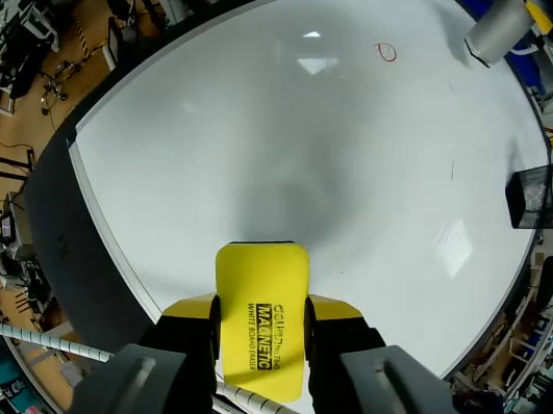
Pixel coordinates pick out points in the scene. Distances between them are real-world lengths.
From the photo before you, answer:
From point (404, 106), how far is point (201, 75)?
8.45 inches

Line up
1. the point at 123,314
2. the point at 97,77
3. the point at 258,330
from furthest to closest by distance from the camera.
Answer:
the point at 97,77, the point at 123,314, the point at 258,330

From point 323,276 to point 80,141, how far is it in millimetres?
307

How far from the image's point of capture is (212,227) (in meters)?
0.178

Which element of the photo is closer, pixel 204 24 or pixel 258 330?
pixel 258 330

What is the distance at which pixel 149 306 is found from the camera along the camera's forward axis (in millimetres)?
173

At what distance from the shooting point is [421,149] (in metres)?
0.187

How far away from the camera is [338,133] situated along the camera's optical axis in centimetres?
18.5

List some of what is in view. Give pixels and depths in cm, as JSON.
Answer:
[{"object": "eraser", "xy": [259, 307], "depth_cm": 9.8}]

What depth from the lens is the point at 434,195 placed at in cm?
18.6

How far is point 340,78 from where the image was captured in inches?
7.37

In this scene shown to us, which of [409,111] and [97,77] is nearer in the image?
[409,111]

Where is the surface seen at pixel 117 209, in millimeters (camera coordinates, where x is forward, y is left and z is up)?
(176, 157, -3)

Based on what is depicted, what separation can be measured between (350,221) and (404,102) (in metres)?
0.146

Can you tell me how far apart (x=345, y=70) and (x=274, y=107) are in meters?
0.091

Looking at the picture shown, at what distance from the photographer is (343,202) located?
18.3 centimetres

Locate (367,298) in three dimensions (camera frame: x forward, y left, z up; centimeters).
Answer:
(18.0, -8.5, -8.5)

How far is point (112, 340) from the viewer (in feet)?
0.554
